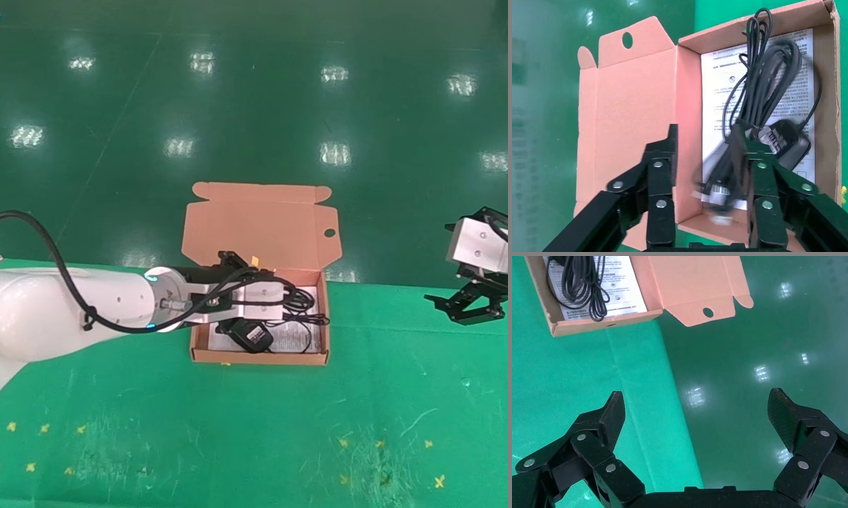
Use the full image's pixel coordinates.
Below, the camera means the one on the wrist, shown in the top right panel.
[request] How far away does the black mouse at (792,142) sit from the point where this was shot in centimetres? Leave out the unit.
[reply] 23.8
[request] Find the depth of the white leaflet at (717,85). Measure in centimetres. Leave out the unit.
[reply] 31.2
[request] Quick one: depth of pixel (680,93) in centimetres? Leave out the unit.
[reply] 30.4
